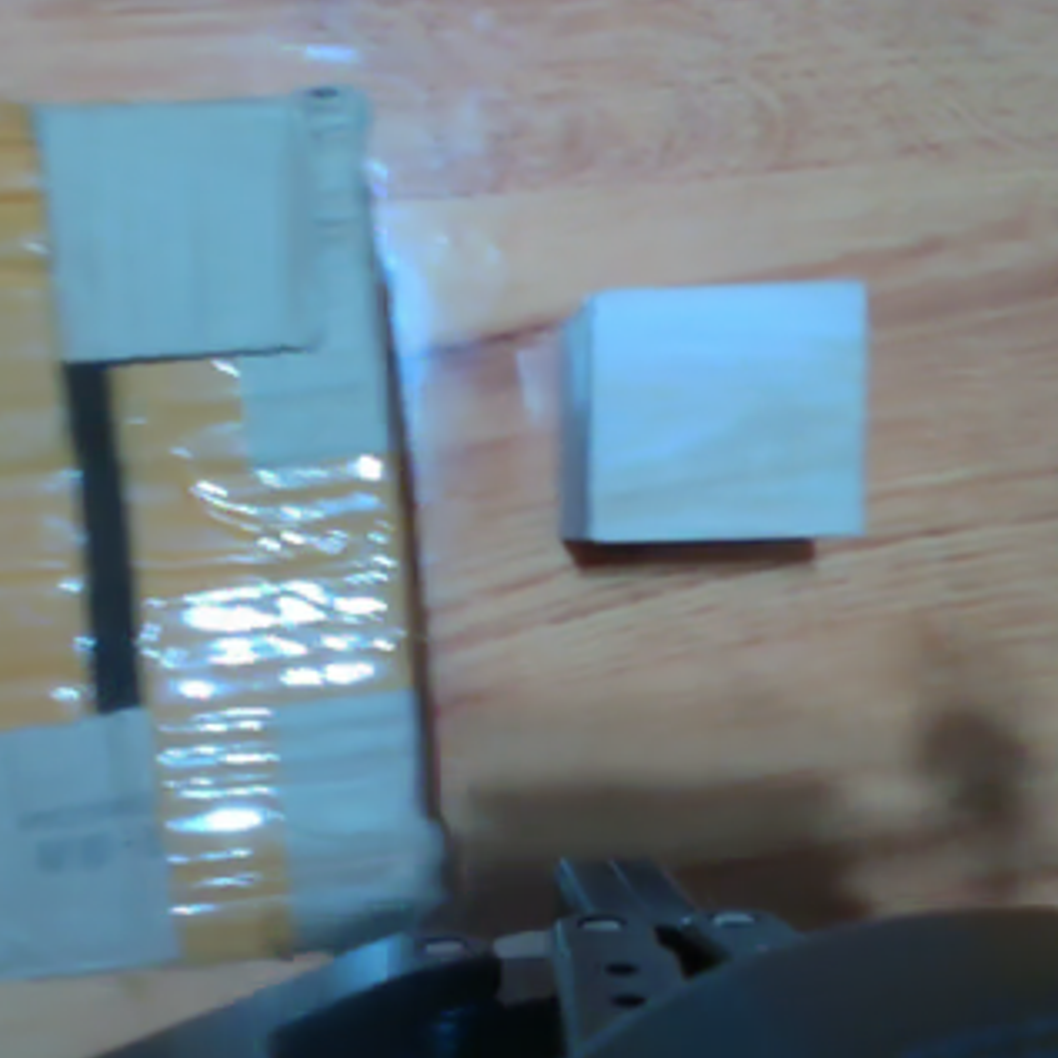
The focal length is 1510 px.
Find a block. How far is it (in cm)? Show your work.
Position in the image: (712, 418)
Endpoints: (712, 288), (712, 542)
Size in pixels = 542 - 288 = 254 px
Physical size: about 5.6 cm
Distance = focal length * physical size / size in pixels = 1510 * 5.6 / 254 = 33.3 cm
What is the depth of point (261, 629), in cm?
28.5
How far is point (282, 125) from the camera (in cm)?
28.5
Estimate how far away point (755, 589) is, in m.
0.397
